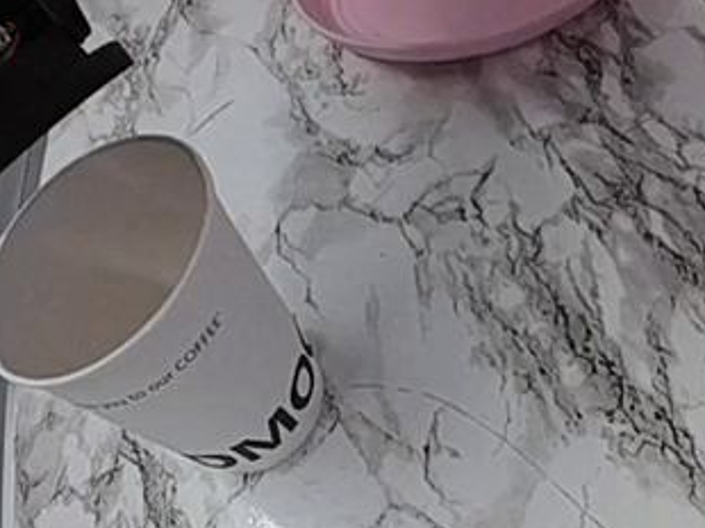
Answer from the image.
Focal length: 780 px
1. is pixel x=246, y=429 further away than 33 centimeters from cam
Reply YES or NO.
NO
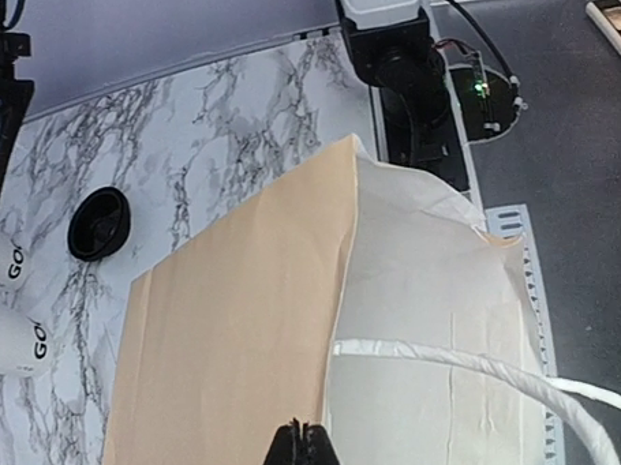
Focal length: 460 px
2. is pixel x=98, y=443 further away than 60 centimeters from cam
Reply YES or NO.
NO
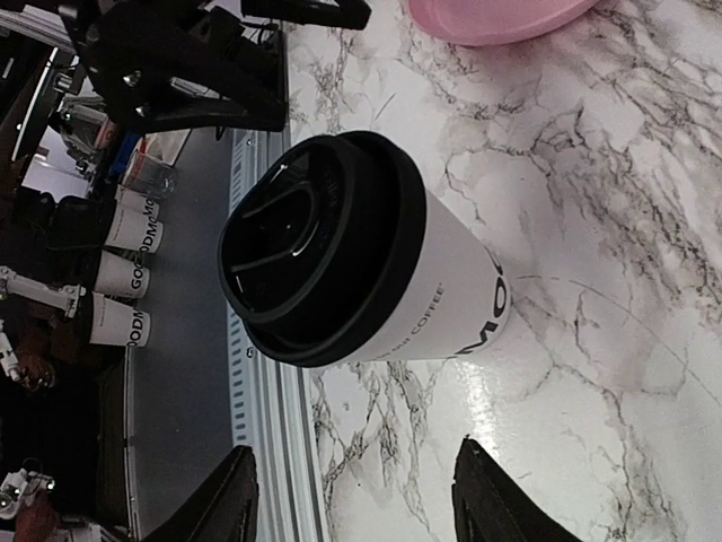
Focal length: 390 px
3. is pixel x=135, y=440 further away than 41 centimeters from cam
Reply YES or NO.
YES
